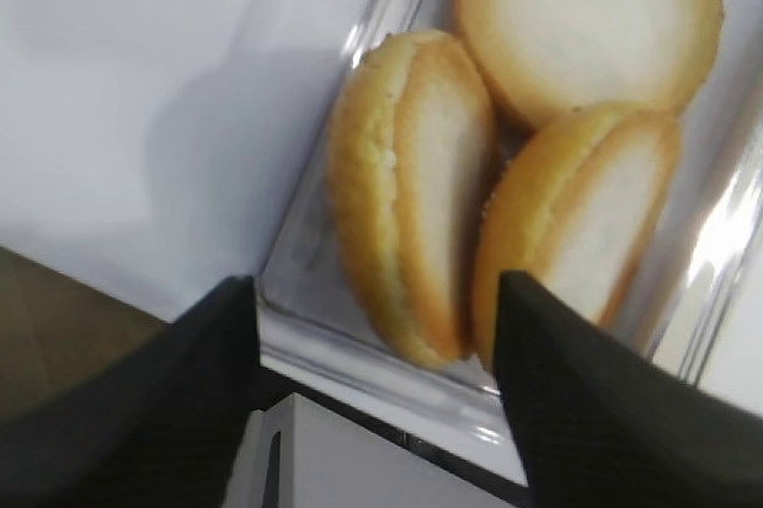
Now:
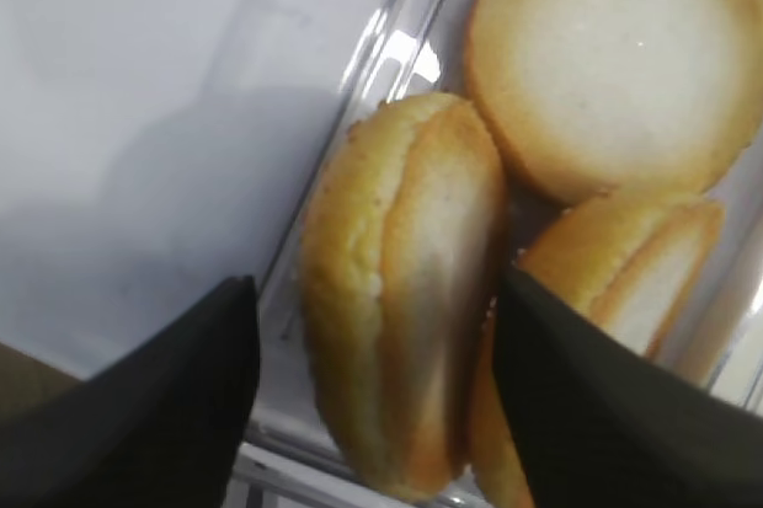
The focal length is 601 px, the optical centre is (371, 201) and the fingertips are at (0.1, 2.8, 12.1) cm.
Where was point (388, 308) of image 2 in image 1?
[402, 180]
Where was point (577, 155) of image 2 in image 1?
[556, 94]
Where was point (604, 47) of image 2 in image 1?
[573, 0]
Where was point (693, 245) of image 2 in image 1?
[653, 151]
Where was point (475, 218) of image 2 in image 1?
[469, 139]
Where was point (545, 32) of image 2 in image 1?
out of view
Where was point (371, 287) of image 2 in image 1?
[387, 160]
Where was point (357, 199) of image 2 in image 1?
[373, 95]
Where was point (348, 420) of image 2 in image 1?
[371, 269]
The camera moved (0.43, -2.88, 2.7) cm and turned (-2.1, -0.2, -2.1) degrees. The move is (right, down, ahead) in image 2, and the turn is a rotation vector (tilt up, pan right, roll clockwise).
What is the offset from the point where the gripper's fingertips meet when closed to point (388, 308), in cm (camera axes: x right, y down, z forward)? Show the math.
Match in image 1: (402, 180)
Lens distortion: small
Without the rotation = (402, 180) rotated by (2.1, 0.2, 2.1) degrees = (405, 159)
Disparity in y = 159 - 308 = -149 px
Pixels from centre = 159 - 201 = -42 px
Depth = (focal length * move down - pixels from centre * move ahead) / disparity = (601 * (-2.88) - (-42) * 2.7) / (-149) = (-1730.88 - (-113.4)) / (-149) = -1617.48 / (-149) = 10.9 cm
Right of the camera = (x - centre x) * depth / focal length = (388 - 371) * 10.9 / 601 = 0.3 cm
Down from the camera = (y - centre y) * depth / focal length = (308 - 201) * 10.9 / 601 = 1.9 cm
Offset = (right, down, depth) - fingertips = (0.3, 1.9, 10.9) - (0.1, 2.8, 12.1) = (0.2, -0.9, -1.2) cm
Would the fingertips close on that exact spot? maybe
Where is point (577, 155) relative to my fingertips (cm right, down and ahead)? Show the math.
Match in image 1: (556, 94)
Lens distortion: small
Without the rotation = (556, 94) rotated by (2.1, 0.2, 2.1) degrees = (564, 78)
Disparity in y = 78 - 155 = -77 px
Pixels from centre = 78 - 201 = -123 px
Depth = (focal length * move down - pixels from centre * move ahead) / disparity = (601 * (-2.88) - (-123) * 2.7) / (-77) = (-1730.88 - (-332.1)) / (-77) = -1398.78 / (-77) = 18.2 cm
Right of the camera = (x - centre x) * depth / focal length = (577 - 371) * 18.2 / 601 = 6.2 cm
Down from the camera = (y - centre y) * depth / focal length = (155 - 201) * 18.2 / 601 = -1.4 cm
Offset = (right, down, depth) - fingertips = (6.2, -1.4, 18.2) - (0.1, 2.8, 12.1) = (6.1, -4.2, 6.1) cm
Would the fingertips close on that exact spot? no
